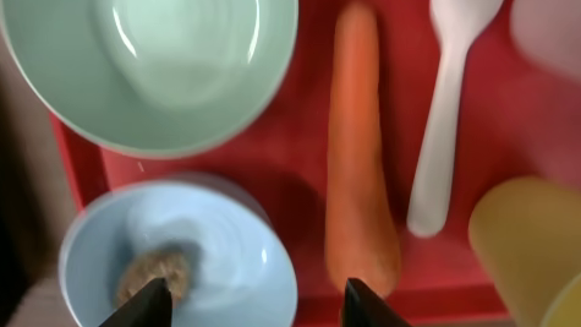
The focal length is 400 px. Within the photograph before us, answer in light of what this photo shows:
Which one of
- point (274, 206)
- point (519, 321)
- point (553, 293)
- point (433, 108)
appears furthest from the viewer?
point (274, 206)

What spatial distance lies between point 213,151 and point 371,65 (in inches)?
3.72

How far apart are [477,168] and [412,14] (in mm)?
92

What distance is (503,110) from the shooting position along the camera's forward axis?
21.6 cm

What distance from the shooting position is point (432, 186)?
8.72 inches

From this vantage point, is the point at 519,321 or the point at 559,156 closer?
the point at 519,321

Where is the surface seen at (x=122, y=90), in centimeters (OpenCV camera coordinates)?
(-8.5, -3.7, 19.5)

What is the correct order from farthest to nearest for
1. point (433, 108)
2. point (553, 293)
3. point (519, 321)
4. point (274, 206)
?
point (274, 206) > point (433, 108) > point (519, 321) > point (553, 293)

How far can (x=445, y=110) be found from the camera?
0.691 ft

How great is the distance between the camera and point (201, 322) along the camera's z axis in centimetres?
23.1

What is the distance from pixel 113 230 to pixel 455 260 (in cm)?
20.3

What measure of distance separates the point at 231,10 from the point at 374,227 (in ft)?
0.420

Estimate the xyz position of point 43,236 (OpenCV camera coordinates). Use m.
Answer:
(-0.155, 0.046, 0.236)

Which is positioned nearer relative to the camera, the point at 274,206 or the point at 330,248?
the point at 330,248

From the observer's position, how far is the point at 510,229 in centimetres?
19.6

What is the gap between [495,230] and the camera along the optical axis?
0.672 feet

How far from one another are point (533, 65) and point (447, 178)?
7.0cm

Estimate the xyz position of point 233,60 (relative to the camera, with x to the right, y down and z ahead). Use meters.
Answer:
(-0.028, -0.050, 0.190)

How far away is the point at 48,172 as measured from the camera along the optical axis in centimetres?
22.2

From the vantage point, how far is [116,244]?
222 millimetres

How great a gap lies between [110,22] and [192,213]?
111mm

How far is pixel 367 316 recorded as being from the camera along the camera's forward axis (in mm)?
76

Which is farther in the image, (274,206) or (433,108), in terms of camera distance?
(274,206)
